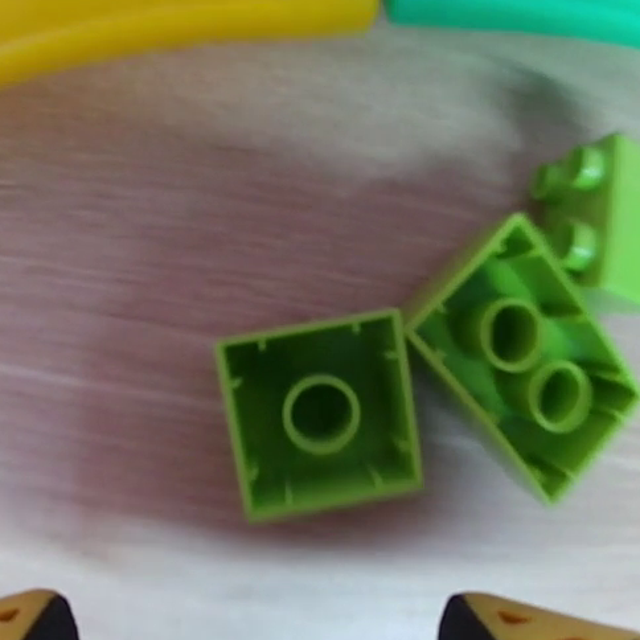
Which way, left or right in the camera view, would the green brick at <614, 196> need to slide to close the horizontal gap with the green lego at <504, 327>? left
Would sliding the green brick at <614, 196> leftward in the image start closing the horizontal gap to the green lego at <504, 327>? yes
